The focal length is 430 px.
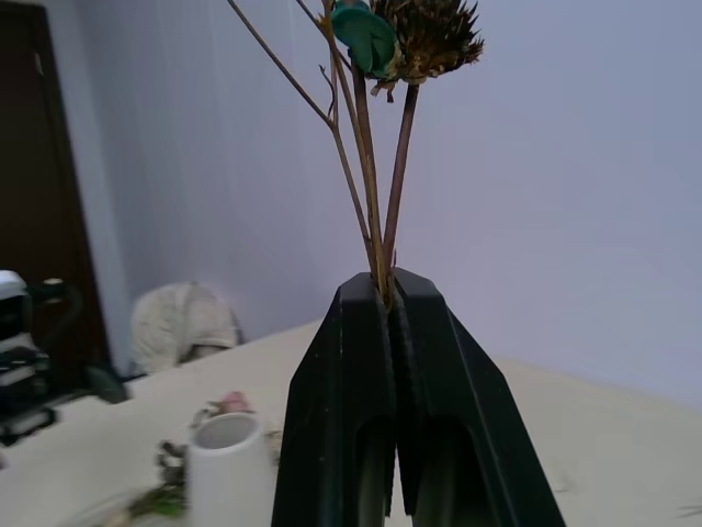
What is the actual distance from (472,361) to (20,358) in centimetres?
34.3

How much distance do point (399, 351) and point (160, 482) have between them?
1.603 feet

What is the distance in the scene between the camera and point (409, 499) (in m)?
0.069

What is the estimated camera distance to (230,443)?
1.113 feet

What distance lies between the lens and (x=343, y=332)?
6.9cm

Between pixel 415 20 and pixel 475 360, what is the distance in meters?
0.072

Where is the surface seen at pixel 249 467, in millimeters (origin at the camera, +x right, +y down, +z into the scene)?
(-69, 148, 309)

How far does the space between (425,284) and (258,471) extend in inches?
11.19

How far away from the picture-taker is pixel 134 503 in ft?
1.399

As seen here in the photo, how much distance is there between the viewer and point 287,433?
0.061 metres

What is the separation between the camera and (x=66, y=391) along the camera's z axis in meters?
0.317

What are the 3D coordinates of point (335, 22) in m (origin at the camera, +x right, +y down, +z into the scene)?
(-0.002, -0.051, 0.092)

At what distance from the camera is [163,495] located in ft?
1.379

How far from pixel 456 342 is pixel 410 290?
0.014 metres

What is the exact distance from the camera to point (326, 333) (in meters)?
0.072

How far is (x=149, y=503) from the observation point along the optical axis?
422 millimetres

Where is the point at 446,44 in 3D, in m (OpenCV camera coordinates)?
(0.022, -0.048, 0.095)
